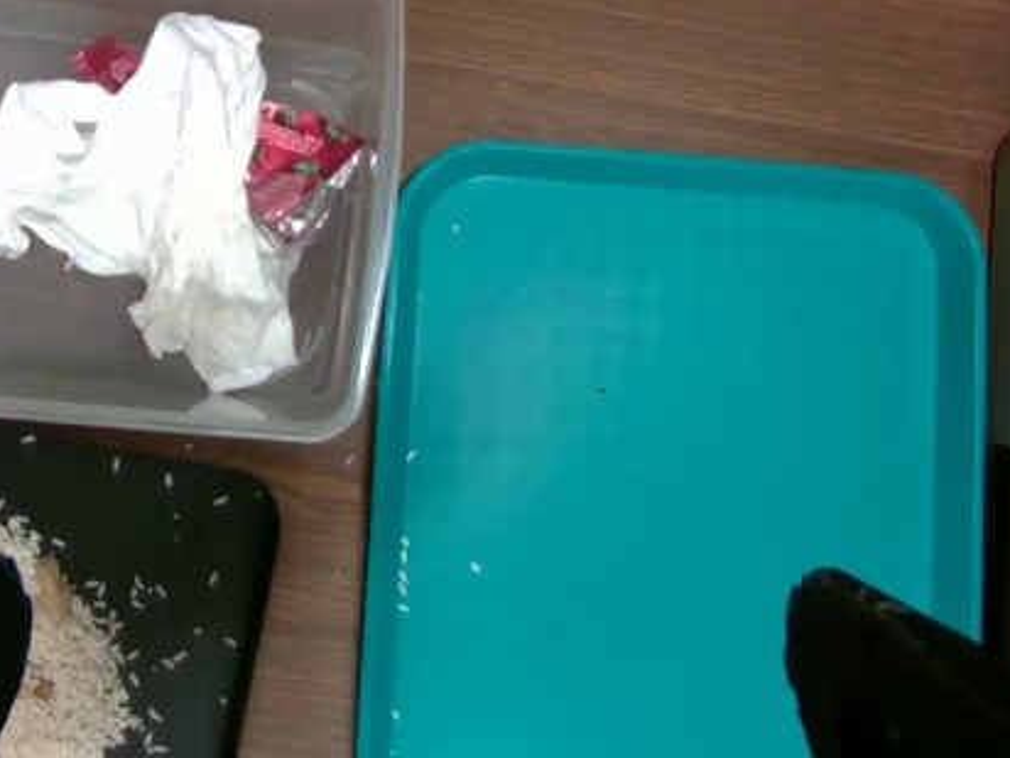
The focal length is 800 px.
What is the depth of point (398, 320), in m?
0.388
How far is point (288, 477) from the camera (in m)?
0.386
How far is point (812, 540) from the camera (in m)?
0.400
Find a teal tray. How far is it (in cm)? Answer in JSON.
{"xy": [680, 413], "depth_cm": 39.9}
